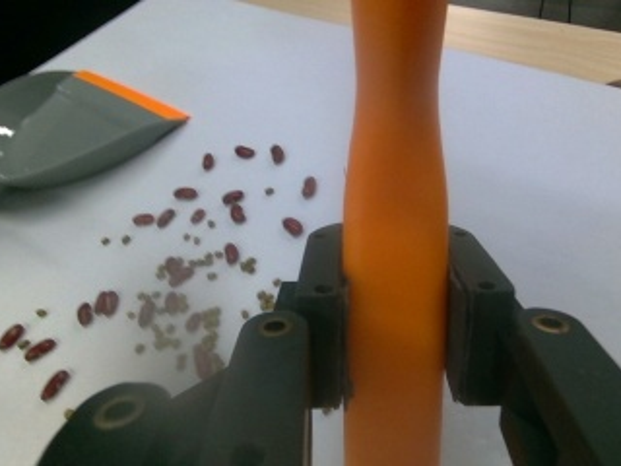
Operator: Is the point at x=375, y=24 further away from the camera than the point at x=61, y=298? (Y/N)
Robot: N.
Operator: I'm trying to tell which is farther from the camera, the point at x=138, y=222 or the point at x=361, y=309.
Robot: The point at x=138, y=222.
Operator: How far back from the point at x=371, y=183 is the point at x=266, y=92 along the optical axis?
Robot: Approx. 0.285 m.
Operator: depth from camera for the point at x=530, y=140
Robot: Approx. 0.265 m.
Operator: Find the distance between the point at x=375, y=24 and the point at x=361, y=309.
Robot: Approx. 0.054 m.
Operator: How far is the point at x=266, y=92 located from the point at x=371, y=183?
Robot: Approx. 0.309 m.
